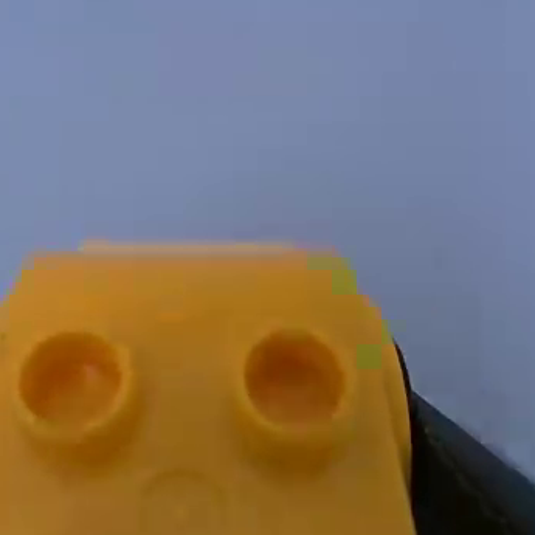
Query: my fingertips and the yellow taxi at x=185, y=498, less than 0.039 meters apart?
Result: yes
